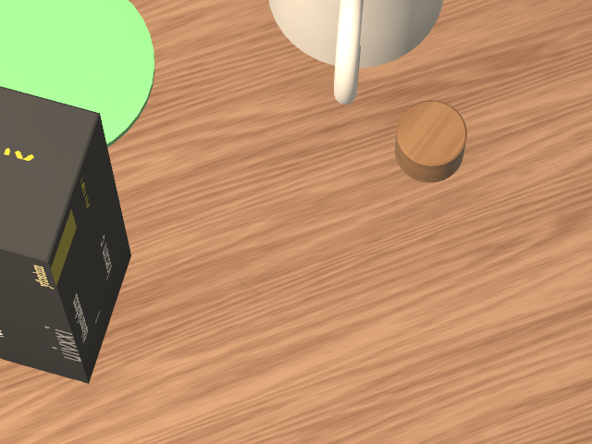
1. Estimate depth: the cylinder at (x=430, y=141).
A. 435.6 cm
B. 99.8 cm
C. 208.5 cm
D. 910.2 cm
B.
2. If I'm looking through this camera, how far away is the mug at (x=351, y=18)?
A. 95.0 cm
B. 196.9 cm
A.
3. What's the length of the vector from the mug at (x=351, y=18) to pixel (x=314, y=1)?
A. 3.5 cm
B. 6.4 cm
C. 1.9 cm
A.
